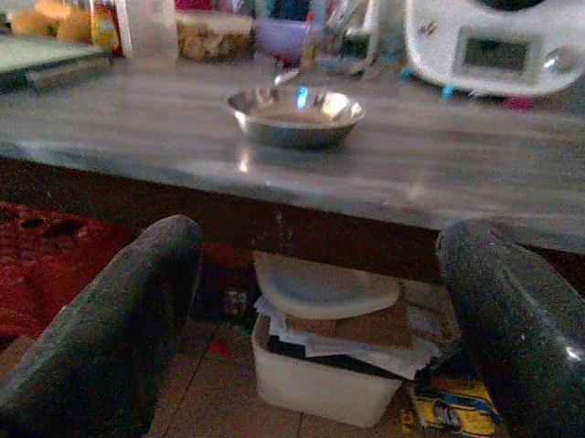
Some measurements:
Depth-wise, of the spot at <233, 95> and the spot at <279, 399>, the nearer is the spot at <233, 95>.
Straight-line distance, the spot at <164, 60> to the spot at <255, 57>: 185 mm.
Along the camera's viewing axis, the spot at <255, 57> is 710 mm out.
